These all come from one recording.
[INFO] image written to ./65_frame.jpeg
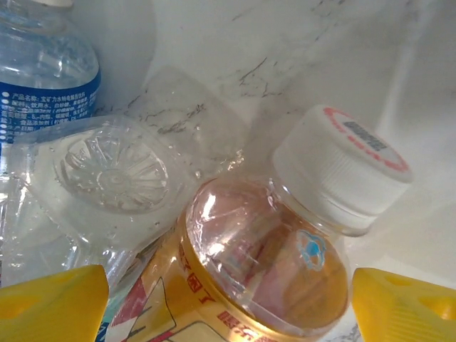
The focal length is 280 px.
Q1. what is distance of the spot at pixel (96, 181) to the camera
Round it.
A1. 0.11 metres

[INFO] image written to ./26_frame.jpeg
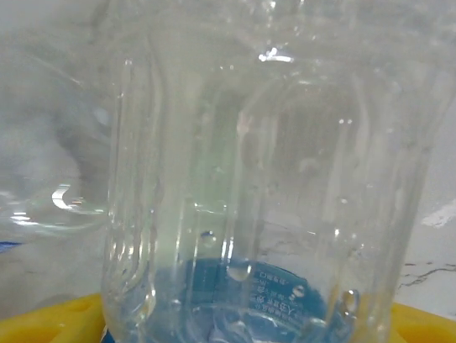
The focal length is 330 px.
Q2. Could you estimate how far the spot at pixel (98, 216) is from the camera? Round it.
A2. 0.15 metres

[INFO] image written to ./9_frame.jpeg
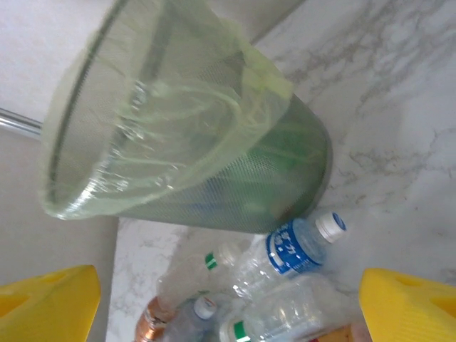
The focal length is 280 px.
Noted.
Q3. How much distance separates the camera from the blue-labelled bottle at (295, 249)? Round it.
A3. 0.32 metres

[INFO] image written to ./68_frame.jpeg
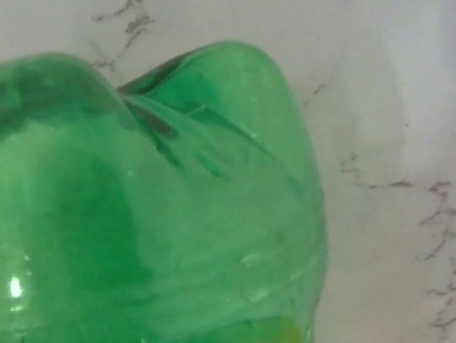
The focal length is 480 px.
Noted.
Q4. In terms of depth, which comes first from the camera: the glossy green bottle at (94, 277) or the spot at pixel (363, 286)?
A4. the glossy green bottle at (94, 277)

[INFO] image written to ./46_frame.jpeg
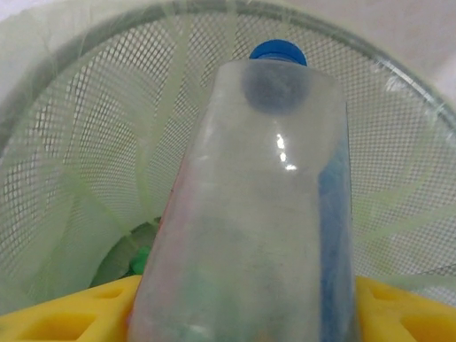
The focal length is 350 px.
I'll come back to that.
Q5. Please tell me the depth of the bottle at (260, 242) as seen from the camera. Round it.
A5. 0.08 metres

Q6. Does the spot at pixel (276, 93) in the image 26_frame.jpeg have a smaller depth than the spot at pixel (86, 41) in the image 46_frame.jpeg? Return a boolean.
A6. true

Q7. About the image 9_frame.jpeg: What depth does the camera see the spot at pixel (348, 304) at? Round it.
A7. 0.32 metres

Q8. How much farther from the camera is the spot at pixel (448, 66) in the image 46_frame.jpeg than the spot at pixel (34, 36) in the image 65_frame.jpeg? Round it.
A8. 0.46 metres

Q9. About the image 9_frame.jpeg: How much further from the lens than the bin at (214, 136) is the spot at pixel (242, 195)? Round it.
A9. 0.07 metres

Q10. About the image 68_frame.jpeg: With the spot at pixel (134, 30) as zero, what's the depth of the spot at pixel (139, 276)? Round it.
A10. -0.04 metres

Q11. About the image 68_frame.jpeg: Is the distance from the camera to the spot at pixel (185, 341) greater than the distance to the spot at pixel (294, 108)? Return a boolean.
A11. false

